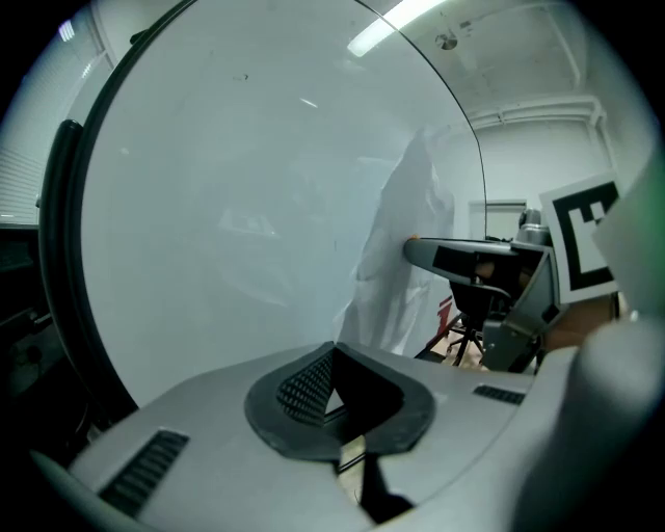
How far into the scene is the paper at (389, 272), counting from the camera in cm?
17.5 centimetres.
Say how much deeper pixel (413, 220) sits than pixel (235, 299). (Unit: cm)
8.9 centimetres.
Determine the distance from pixel (413, 220) to the paper at (389, 272). (Unit: cm)
7.9 centimetres.
